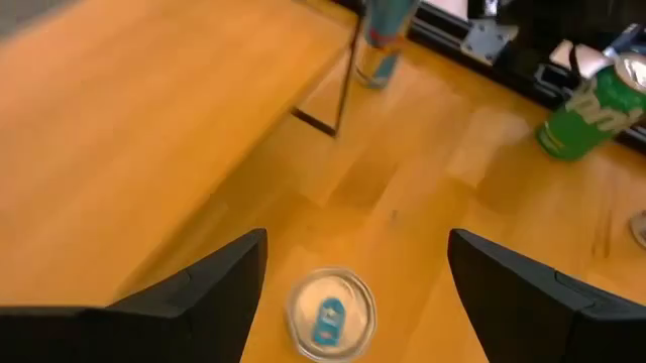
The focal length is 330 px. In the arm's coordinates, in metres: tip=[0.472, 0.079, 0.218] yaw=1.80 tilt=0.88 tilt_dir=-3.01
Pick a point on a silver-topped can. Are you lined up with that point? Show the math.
Silver-topped can: at (330, 313)
Spot straight below the gripper: (325, 296)
Error right in the picture: about 0.003 m
Error up in the picture: about -0.009 m
Picture right, in the arm's axes = (cos(yaw), sin(yaw)) = (cos(1.80), sin(1.80)) = (-0.227, 0.974)
Picture up, in the arm's axes = (-sin(yaw), cos(yaw)) = (-0.974, -0.227)
Move = error right * picture right + error up * picture up = 0.003 * (-0.227, 0.974) + (-0.009) * (-0.974, -0.227) = (0.008, 0.005) m
Target = tip + move = (0.472, 0.079) + (0.008, 0.005) = (0.480, 0.084) m
Length of the move = sqrt(0.008^2 + 0.005^2) = 0.009 m
Lined up (within 0.02 m)? 0.009 < 0.02, so yes
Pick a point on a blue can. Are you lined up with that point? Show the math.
Blue can: at (384, 45)
Spot straight below the gripper: (325, 296)
Error right in the picture: about 0.073 m
Error up in the picture: about 0.289 m
Picture right, in the arm's axes = (cos(yaw), sin(yaw)) = (cos(1.80), sin(1.80)) = (-0.227, 0.974)
Picture up, in the arm's axes = (-sin(yaw), cos(yaw)) = (-0.974, -0.227)
Move = error right * picture right + error up * picture up = 0.073 * (-0.227, 0.974) + 0.289 * (-0.974, -0.227) = (-0.298, 0.005) m
Target = tip + move = (0.472, 0.079) + (-0.298, 0.005) = (0.174, 0.084) m
Length of the move = sqrt((-0.298)^2 + 0.005^2) = 0.298 m
Lined up (within 0.02 m)? 0.298 >= 0.02, so no
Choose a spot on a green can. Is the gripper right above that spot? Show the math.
Green can: at (585, 111)
Spot straight below the gripper: (325, 296)
Error right in the picture: about 0.292 m
Error up in the picture: about 0.209 m
Picture right, in the arm's axes = (cos(yaw), sin(yaw)) = (cos(1.80), sin(1.80)) = (-0.227, 0.974)
Picture up, in the arm's axes = (-sin(yaw), cos(yaw)) = (-0.974, -0.227)
Move = error right * picture right + error up * picture up = 0.292 * (-0.227, 0.974) + 0.209 * (-0.974, -0.227) = (-0.270, 0.237) m
Target = tip + move = (0.472, 0.079) + (-0.270, 0.237) = (0.202, 0.316) m
Length of the move = sqrt((-0.270)^2 + 0.237^2) = 0.359 m
Lined up (within 0.02 m)? 0.359 >= 0.02, so no
